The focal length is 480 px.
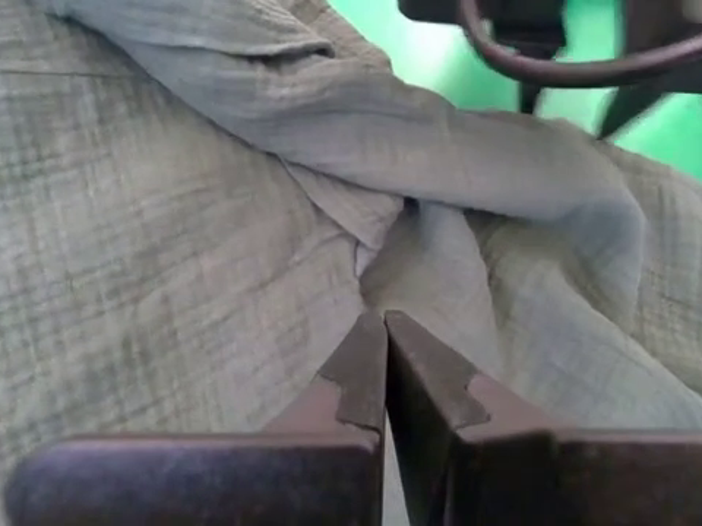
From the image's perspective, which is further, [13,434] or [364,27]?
[364,27]

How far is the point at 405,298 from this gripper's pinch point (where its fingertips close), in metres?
0.10

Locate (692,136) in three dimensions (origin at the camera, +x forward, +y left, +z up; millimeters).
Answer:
(291, -205, 76)

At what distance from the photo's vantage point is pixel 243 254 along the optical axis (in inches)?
7.65

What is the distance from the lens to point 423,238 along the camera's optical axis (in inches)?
8.73

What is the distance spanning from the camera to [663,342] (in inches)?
8.98

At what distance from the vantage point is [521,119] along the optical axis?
23.8cm

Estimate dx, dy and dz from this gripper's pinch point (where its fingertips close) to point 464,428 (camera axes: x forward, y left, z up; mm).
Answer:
(-49, -8, -2)

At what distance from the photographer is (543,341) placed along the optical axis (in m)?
0.21

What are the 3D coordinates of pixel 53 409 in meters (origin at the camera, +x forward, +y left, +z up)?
(0.159, 0.103, -0.051)

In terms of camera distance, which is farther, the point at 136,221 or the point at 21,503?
the point at 136,221

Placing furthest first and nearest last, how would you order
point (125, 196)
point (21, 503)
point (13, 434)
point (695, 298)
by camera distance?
point (695, 298) → point (125, 196) → point (13, 434) → point (21, 503)

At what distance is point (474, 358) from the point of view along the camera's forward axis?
7.80 inches

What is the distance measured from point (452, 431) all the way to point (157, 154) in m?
0.18

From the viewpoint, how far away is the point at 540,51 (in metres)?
0.20

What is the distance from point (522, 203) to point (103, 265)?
183mm

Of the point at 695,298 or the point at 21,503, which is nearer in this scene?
the point at 21,503

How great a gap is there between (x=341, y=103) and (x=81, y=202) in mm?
115

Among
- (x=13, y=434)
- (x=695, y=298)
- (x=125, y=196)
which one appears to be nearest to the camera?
(x=13, y=434)

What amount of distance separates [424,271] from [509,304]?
1.67 inches

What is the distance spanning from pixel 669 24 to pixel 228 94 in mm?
163

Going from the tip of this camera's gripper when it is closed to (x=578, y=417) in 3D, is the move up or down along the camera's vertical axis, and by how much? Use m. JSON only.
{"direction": "down", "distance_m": 0.047}

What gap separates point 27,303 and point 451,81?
0.23 m

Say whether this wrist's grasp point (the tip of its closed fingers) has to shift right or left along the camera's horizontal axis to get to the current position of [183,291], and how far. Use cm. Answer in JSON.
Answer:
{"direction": "left", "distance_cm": 7.2}

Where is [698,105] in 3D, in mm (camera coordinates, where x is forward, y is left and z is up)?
(301, -215, 98)

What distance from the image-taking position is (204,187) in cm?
19.7

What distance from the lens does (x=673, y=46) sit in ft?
0.47
